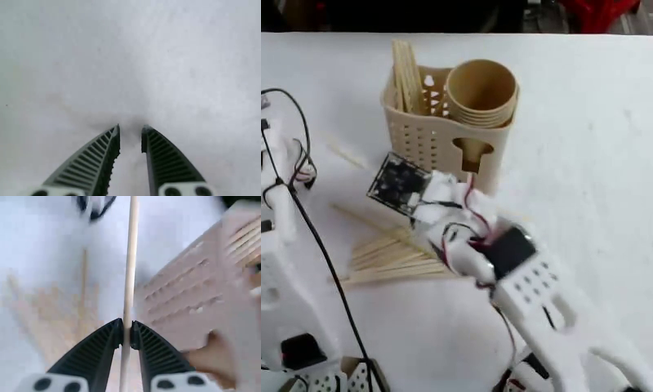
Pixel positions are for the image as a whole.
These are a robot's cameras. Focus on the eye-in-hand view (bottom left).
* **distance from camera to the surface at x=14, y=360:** 20.8 centimetres
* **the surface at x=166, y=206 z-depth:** 34.9 centimetres
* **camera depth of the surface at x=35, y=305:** 22.9 centimetres
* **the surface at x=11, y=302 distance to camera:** 22.1 centimetres
